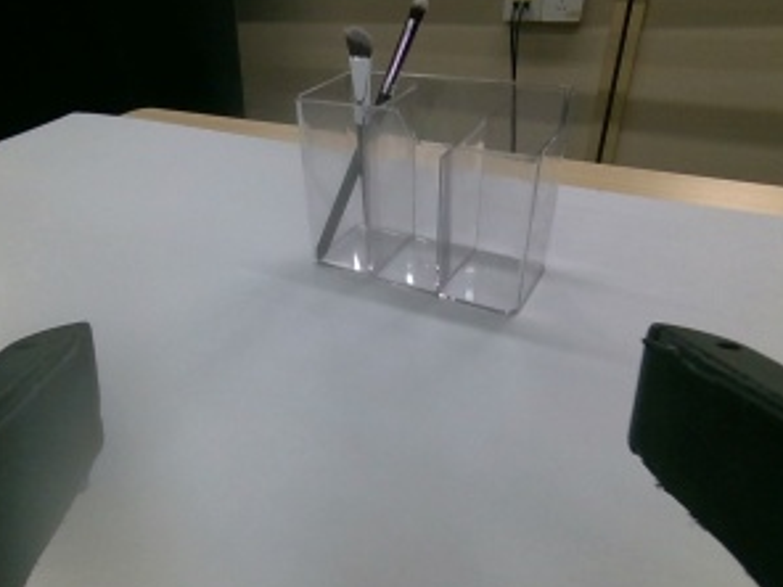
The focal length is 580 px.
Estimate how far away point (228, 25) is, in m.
1.40
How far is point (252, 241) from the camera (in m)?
0.39
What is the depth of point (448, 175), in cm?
27.0
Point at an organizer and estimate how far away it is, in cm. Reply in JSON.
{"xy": [437, 170], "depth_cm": 27.2}
